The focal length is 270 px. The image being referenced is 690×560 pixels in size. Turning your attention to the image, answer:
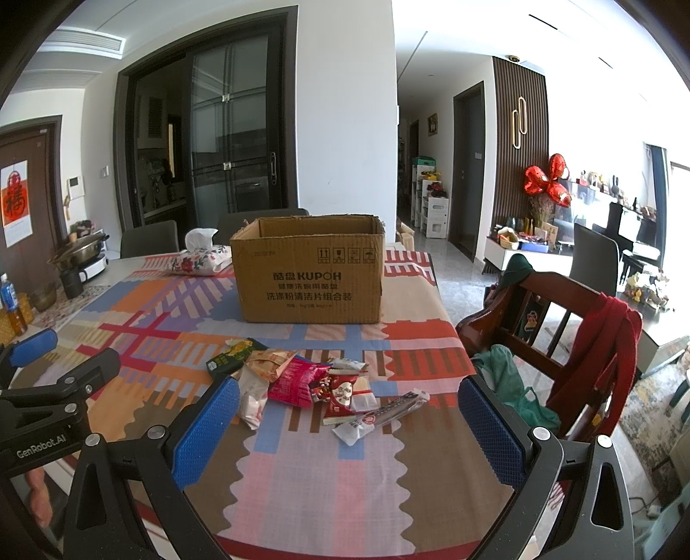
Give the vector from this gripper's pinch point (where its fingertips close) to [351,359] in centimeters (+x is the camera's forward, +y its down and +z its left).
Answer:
(22.9, 5.0, -0.2)

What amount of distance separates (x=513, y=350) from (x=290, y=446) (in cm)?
54.1

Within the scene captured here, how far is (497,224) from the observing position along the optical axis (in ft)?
7.160

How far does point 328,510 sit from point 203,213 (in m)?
1.971

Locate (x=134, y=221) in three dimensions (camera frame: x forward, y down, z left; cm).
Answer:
(164.3, -64.2, 182.3)

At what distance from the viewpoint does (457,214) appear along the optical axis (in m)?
3.333

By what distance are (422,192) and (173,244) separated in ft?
11.751

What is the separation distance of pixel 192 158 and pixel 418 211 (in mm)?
3387

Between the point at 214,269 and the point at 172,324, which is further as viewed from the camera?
the point at 214,269

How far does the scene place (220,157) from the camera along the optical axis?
1475 millimetres

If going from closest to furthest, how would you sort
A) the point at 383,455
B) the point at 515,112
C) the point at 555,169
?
the point at 383,455 < the point at 515,112 < the point at 555,169

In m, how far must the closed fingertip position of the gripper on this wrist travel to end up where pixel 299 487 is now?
0.159

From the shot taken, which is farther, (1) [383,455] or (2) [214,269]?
(2) [214,269]

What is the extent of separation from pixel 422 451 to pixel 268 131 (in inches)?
69.88

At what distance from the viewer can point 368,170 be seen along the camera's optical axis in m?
1.448

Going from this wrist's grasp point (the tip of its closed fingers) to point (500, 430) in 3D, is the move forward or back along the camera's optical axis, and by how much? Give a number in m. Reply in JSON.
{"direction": "back", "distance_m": 0.061}

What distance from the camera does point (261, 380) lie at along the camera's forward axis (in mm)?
255

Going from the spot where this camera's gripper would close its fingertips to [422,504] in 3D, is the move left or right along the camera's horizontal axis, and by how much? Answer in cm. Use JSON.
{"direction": "right", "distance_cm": 6.4}

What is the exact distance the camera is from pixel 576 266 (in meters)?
1.046

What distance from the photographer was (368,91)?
1208 mm

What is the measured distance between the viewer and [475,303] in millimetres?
1978

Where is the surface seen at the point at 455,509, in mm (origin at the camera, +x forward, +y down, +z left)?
(165, 188, -94)

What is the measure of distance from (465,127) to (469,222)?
131.8cm

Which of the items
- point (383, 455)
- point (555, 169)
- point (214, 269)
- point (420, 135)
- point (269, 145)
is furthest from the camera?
point (420, 135)

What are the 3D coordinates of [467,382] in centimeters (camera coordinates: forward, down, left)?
(9.7, 3.5, -4.8)

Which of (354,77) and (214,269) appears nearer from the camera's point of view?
(214,269)

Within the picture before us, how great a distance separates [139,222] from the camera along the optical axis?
5.576 feet
